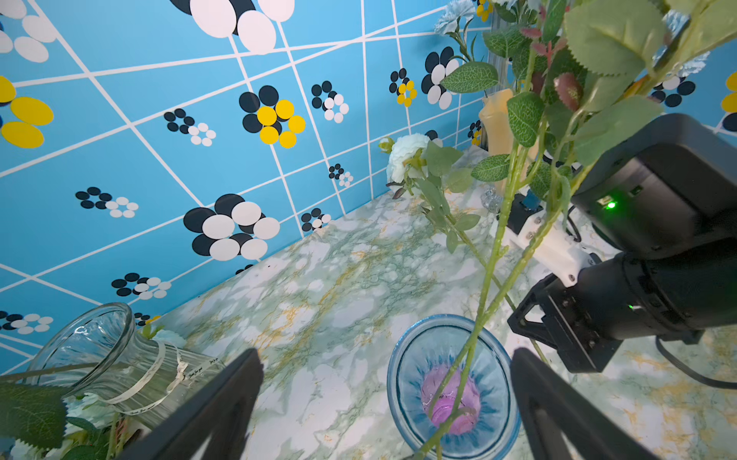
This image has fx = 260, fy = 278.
The green leaf at pixel (474,77): nearer than 300 mm to the end effector's fingertips? Yes or no?
Yes.
